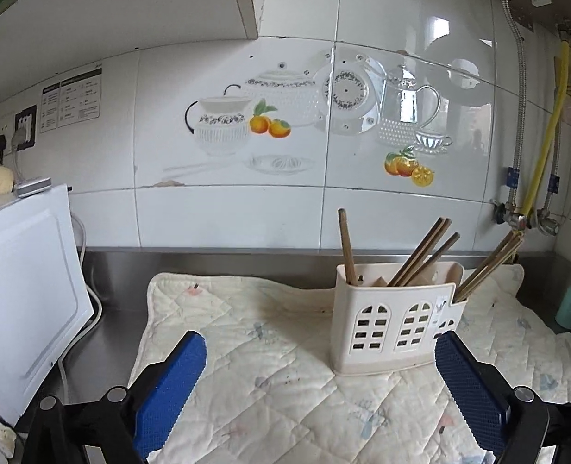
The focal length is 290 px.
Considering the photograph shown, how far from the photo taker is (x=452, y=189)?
0.468 meters

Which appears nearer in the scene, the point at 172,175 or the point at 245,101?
the point at 245,101

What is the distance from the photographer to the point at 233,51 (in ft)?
1.269

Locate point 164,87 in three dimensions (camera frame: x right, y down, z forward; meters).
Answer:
(-0.206, -0.239, 0.399)

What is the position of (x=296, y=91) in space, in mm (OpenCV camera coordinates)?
(12, -222, 413)

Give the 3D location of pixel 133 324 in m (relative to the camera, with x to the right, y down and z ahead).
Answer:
(-0.284, 0.161, 0.450)

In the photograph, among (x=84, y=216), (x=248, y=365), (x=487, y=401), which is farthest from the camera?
(x=84, y=216)

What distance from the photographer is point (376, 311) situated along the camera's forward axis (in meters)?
0.315

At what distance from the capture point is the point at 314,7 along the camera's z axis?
14.34 inches

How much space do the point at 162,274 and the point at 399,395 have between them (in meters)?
0.414

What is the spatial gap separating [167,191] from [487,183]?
0.604 meters

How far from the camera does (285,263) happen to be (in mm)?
475

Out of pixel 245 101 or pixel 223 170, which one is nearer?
pixel 245 101

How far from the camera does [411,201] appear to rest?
47.4 cm

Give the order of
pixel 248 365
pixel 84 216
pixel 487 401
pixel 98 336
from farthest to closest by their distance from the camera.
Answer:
1. pixel 84 216
2. pixel 98 336
3. pixel 248 365
4. pixel 487 401

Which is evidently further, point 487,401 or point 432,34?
point 432,34

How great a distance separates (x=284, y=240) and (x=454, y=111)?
392mm

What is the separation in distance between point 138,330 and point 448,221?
50.2 cm

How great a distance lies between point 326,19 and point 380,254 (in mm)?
425

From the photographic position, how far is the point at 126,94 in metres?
0.396

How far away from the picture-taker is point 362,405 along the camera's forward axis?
0.965 feet

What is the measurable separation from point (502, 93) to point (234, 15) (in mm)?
514

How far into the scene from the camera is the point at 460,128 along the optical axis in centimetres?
43.1
